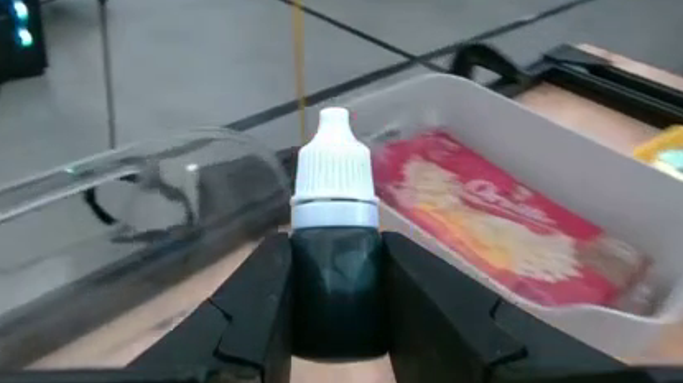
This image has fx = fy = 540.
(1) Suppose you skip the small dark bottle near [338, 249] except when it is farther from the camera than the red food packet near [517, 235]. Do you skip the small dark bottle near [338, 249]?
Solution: yes
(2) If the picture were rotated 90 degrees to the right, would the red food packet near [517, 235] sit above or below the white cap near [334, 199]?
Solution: below
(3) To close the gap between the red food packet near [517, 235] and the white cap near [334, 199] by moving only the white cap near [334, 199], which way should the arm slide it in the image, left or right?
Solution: right
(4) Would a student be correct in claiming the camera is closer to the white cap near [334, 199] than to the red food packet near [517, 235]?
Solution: yes
